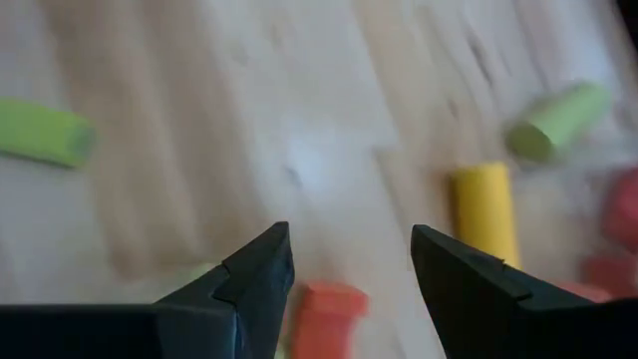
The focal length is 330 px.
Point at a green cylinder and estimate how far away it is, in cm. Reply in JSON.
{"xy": [558, 118], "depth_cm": 20.4}
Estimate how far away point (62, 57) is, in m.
0.171
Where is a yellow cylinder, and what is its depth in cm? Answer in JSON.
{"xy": [483, 223], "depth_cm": 18.4}
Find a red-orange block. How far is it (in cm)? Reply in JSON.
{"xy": [324, 310], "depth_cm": 16.1}
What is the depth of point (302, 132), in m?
0.194
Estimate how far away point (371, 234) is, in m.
0.194
